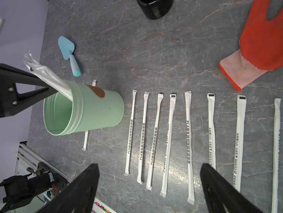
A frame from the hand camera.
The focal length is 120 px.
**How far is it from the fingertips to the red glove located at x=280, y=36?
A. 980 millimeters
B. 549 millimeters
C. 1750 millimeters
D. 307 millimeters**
D

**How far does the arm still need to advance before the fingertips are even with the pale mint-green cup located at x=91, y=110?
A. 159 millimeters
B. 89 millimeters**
A

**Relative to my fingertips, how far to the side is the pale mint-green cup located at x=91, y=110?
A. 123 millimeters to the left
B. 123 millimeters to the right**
A

